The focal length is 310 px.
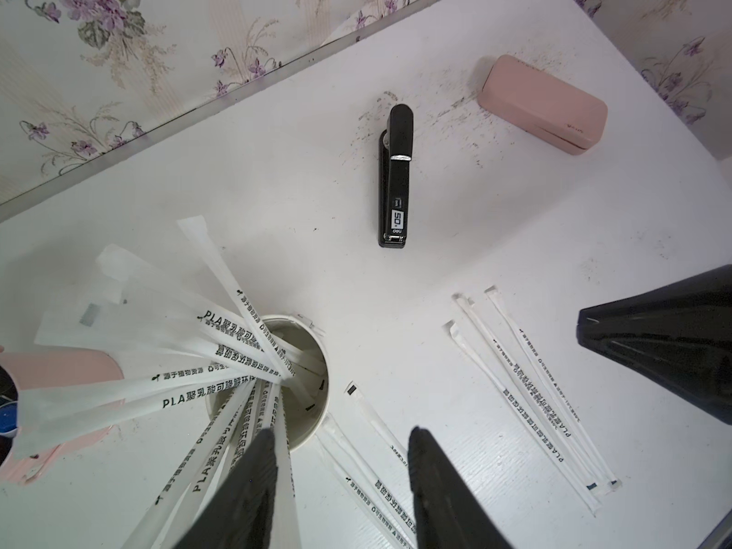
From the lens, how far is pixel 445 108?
433 mm

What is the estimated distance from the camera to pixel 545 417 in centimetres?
35.9

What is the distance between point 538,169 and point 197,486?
0.484 meters

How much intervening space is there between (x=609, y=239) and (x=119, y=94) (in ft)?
2.063

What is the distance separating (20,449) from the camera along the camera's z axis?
0.132m

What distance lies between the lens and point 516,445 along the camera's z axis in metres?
0.352

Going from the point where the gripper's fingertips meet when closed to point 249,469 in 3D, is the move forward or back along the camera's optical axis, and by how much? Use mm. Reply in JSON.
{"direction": "back", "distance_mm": 25}

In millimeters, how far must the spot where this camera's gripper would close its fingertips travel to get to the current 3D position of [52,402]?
154

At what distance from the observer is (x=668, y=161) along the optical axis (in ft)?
1.503

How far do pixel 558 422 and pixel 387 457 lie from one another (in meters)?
0.197

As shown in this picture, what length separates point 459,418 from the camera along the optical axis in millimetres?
350

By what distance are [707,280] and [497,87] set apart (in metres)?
0.331

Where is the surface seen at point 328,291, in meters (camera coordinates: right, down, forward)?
(-0.046, 0.019, 0.361)

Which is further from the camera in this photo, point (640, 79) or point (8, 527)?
point (640, 79)

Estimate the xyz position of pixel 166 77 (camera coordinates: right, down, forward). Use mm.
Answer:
(-243, -224, 359)

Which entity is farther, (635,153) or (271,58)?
(635,153)

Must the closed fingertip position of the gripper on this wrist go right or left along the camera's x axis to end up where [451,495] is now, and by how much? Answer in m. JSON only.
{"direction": "right", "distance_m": 0.024}

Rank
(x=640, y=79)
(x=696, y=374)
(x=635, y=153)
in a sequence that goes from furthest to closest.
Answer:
(x=640, y=79) → (x=635, y=153) → (x=696, y=374)

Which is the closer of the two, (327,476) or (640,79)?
(327,476)

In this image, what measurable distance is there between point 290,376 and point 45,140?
379 mm

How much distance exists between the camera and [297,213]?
376mm

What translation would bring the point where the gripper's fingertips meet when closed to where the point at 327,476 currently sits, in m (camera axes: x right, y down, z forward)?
(-0.036, 0.148, 0.225)

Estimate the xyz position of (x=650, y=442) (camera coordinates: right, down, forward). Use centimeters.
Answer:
(32.3, 17.9, 37.2)

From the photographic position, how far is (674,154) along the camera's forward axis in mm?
463

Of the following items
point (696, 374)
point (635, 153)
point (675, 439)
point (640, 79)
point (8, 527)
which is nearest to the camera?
point (696, 374)

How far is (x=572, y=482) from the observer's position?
350 mm

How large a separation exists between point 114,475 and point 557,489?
1.517 feet
